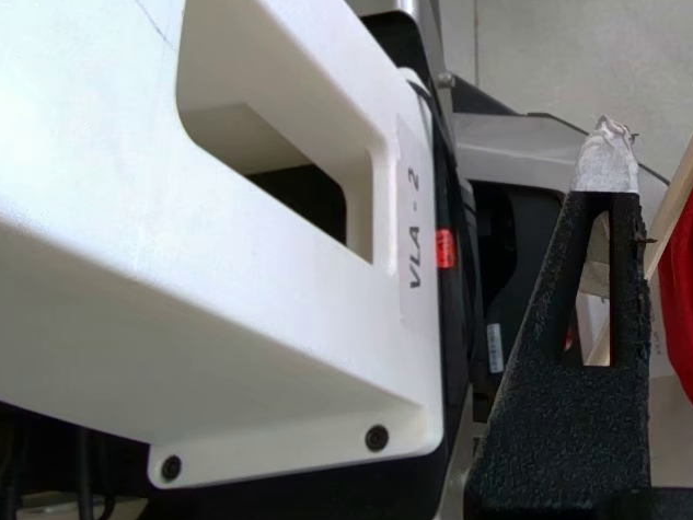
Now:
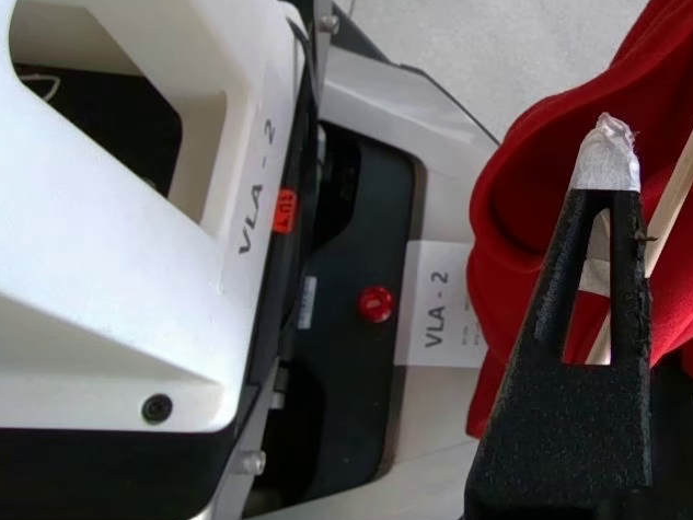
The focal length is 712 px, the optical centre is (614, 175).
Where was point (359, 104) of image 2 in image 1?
[500, 158]
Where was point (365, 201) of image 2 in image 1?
[525, 244]
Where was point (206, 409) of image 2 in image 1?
[415, 432]
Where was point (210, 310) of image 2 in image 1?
[398, 338]
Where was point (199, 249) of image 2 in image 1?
[376, 284]
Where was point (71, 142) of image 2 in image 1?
[243, 190]
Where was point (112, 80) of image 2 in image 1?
[285, 174]
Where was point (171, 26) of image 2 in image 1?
[309, 99]
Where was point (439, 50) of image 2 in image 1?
[563, 97]
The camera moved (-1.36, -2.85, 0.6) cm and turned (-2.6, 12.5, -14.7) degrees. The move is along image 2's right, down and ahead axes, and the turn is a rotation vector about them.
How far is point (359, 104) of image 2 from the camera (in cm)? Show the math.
Match in image 1: (500, 158)
Lens distortion: small
Corrected for the turn = (500, 158) rotated by (2.6, -12.5, 14.7) degrees = (346, 73)
Disparity in y = 73 − 104 = -31 px
Pixels from centre = 73 − 175 = -102 px
Depth = (focal length × move down − pixels from centre × move ahead) ÷ disparity = (712 × (-2.85) − (-102) × 0.6) ÷ (-31) = (-2029.2 − (-61.2)) ÷ (-31) = -1968 ÷ (-31) = 63.5 cm
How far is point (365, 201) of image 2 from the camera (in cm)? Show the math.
Match in image 1: (525, 244)
Lens distortion: small
Corrected for the turn = (525, 244) rotated by (2.6, -12.5, 14.7) degrees = (351, 168)
Disparity in y = 168 − 201 = -33 px
Pixels from centre = 168 − 175 = -7 px
Depth = (focal length × move down − pixels from centre × move ahead) ÷ disparity = (712 × (-2.85) − (-7) × 0.6) ÷ (-33) = (-2029.2 − (-4.2)) ÷ (-33) = -2025 ÷ (-33) = 61.4 cm
